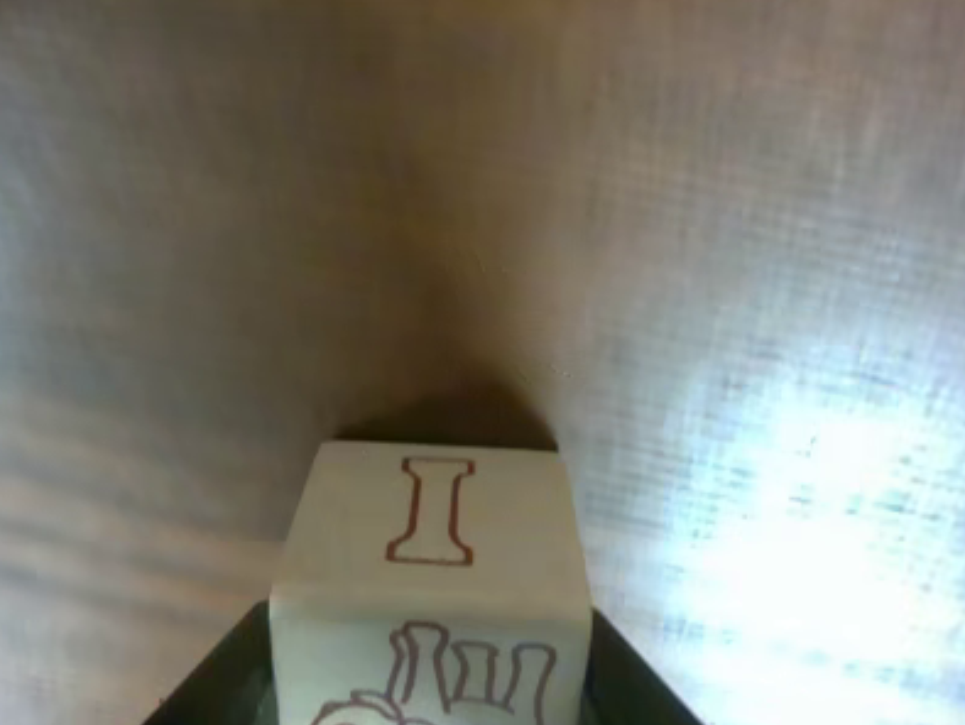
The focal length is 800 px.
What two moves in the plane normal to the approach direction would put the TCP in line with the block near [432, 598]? Right: 0.00 metres, up: 0.02 metres
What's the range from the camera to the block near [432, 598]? 0.08 metres
